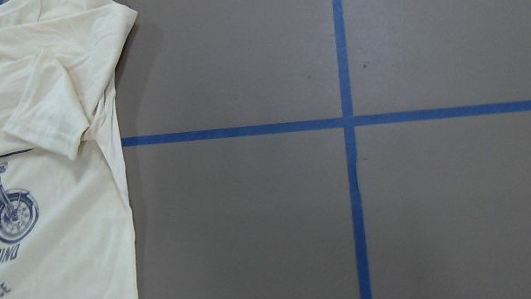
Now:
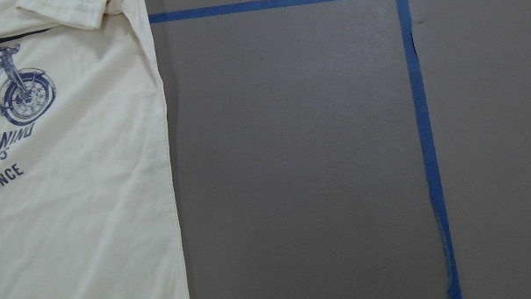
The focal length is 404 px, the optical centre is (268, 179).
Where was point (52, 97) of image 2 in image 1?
[36, 217]
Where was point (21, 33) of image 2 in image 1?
[8, 153]
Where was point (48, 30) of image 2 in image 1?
[32, 149]
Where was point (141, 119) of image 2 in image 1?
[113, 243]
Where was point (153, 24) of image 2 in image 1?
[125, 149]
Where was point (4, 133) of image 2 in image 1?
out of view
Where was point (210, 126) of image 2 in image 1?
[174, 253]
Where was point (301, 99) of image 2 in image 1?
[254, 230]
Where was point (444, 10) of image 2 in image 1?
[387, 146]
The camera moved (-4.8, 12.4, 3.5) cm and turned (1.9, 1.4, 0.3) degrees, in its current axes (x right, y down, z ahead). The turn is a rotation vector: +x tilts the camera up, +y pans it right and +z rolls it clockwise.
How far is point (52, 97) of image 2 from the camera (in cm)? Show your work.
Same point in image 1: (36, 217)
Lens distortion: small
Without the rotation = (36, 217) rotated by (-1.9, -1.4, -0.3) degrees = (22, 232)
Parallax in y = 232 − 97 = 135 px
Pixels from centre = 232 − 179 = 53 px
Depth = (focal length × move down − pixels from centre × move ahead) / parallax = (404 × 12.4 − 53 × 3.5) / 135 = (5009.6 − 185.5) / 135 = 4824.1 / 135 = 35.7 cm
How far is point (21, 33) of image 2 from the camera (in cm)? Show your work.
Same point in image 1: (8, 153)
Lens distortion: small
Without the rotation = (8, 153) rotated by (-1.9, -1.4, -0.3) degrees = (-6, 168)
Parallax in y = 168 − 33 = 135 px
Pixels from centre = 168 − 179 = -11 px
Depth = (focal length × move down − pixels from centre × move ahead) / parallax = (404 × 12.4 − (-11) × 3.5) / 135 = (5009.6 − (-38.5)) / 135 = 5048.1 / 135 = 37.4 cm
